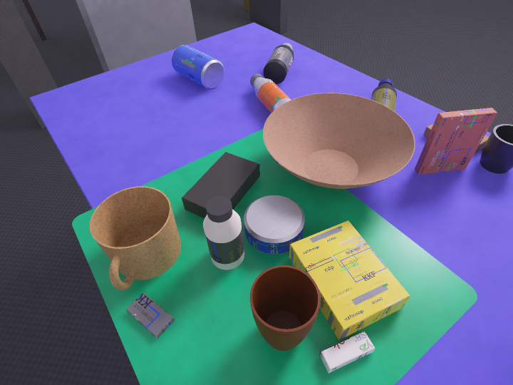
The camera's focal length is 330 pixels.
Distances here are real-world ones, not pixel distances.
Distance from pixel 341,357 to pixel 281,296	88 mm
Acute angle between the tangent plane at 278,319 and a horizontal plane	0°
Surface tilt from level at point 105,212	87°
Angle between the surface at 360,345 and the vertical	90°
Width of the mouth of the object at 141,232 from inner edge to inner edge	95 mm
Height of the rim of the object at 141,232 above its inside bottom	75 mm
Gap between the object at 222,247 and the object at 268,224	11 mm
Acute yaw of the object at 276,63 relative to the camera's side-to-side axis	74°
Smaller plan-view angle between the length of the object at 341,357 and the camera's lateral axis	22°
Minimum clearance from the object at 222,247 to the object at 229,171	29 mm
